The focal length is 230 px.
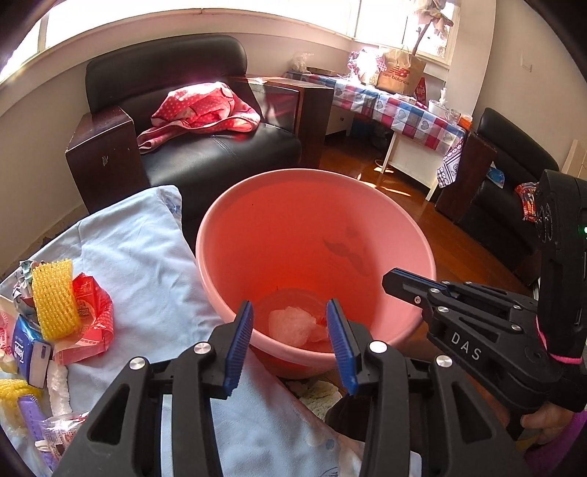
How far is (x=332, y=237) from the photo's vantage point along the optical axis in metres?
0.33

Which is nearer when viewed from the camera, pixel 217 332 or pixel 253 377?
pixel 217 332

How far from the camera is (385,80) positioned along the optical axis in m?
1.18

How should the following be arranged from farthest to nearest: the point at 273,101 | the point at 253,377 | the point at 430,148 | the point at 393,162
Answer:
the point at 393,162 > the point at 430,148 > the point at 273,101 > the point at 253,377

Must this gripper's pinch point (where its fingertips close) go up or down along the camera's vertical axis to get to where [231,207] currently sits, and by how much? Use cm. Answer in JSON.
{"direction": "up", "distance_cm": 7.8}

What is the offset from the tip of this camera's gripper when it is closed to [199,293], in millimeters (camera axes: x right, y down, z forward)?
(-78, 3, 49)

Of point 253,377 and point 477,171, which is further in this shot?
point 477,171

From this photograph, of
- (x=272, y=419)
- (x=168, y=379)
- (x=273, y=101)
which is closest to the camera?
(x=168, y=379)

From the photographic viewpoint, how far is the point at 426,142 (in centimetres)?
101.7

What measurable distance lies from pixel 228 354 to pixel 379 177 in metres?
1.49

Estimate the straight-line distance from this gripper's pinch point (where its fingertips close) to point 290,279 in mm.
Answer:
245

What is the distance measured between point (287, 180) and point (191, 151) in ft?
1.68

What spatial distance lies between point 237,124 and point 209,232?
2.242 ft

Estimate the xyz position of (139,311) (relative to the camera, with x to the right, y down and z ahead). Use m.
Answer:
(-0.140, 0.057, 0.168)

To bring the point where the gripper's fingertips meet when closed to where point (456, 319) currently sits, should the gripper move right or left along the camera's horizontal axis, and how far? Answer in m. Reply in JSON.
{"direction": "right", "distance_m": 0.083}

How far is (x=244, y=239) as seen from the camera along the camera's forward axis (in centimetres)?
26.2

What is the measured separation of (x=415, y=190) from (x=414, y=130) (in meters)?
0.42

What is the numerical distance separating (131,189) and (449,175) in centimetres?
140.0

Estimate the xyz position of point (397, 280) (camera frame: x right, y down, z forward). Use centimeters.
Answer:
(8.1, 2.3, 15.8)

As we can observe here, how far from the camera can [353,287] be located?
33.5 centimetres

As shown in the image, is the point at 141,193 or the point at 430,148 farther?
the point at 430,148

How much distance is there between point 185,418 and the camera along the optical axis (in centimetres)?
4.4

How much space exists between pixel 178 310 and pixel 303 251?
0.712ft

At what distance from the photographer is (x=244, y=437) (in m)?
0.11

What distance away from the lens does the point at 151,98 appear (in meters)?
0.63

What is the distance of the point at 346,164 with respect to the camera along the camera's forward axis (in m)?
1.40

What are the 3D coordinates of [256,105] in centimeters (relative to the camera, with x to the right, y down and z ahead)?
(-15.0, -62.3, 82.8)
